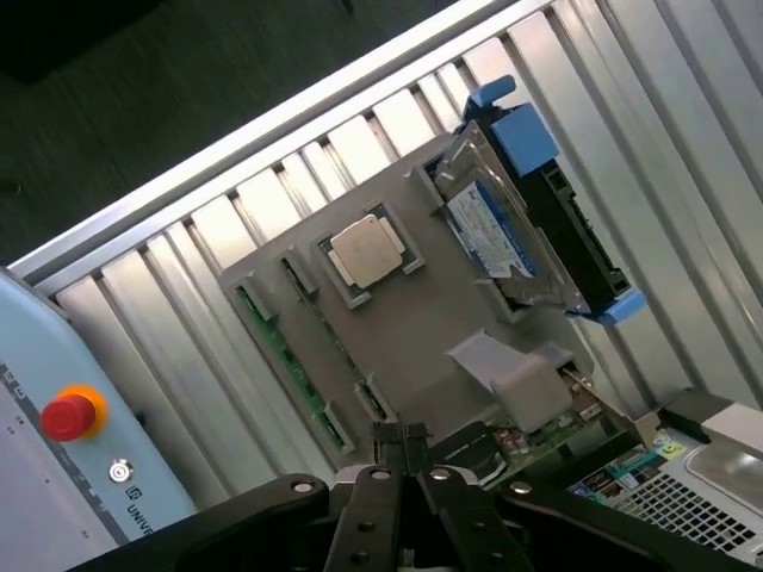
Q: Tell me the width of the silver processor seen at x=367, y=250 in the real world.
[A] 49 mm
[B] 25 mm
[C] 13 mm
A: A
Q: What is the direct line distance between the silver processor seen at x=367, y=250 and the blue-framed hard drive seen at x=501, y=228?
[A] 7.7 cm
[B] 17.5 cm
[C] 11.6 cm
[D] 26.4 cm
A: C
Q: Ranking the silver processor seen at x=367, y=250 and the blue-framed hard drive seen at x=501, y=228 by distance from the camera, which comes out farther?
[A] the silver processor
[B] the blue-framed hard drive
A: A
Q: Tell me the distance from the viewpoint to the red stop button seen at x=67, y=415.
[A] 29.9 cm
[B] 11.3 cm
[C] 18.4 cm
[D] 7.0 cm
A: A
